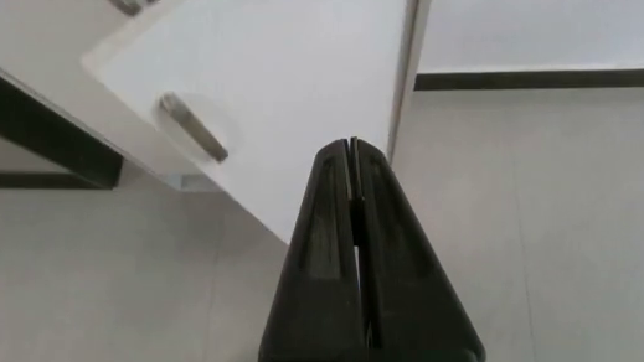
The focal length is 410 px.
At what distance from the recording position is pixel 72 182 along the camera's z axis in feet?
3.647

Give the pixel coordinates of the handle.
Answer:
(194,127)

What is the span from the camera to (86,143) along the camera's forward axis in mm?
996

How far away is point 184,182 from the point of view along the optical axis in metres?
1.048

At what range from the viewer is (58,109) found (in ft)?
2.267

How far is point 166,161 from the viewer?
0.915m

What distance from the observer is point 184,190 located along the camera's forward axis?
1.049 metres

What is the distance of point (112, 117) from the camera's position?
0.718 metres
